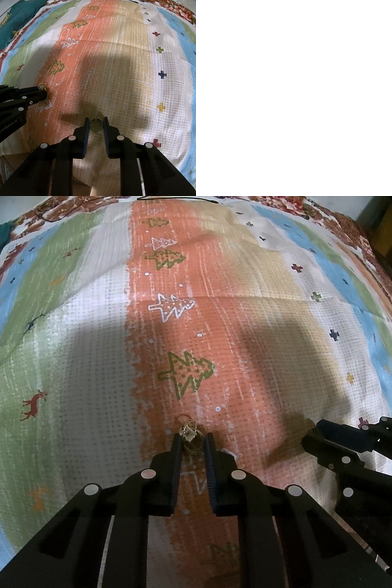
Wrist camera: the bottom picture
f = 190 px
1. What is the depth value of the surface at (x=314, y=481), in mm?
roughly 125 mm
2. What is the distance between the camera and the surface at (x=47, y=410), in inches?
roughly 4.6 in
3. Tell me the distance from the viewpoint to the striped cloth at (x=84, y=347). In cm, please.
roughly 13.4 cm
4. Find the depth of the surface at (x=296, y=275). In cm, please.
roughly 19.6 cm
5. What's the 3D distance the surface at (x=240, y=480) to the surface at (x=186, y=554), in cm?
roughly 9.1 cm
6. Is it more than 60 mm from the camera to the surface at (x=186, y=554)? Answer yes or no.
yes
